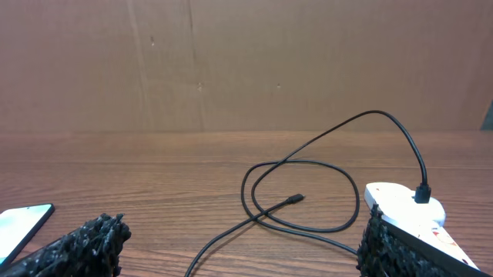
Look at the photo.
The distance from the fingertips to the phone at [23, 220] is 43.5 cm.
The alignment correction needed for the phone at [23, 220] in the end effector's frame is 32.9 cm left and 19.3 cm down.
